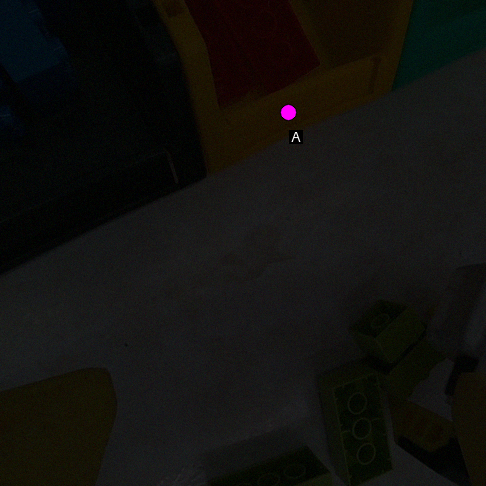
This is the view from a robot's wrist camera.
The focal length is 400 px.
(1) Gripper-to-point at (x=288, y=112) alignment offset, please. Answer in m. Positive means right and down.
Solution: +0.002, -0.044
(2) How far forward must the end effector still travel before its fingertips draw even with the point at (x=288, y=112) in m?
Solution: 0.140
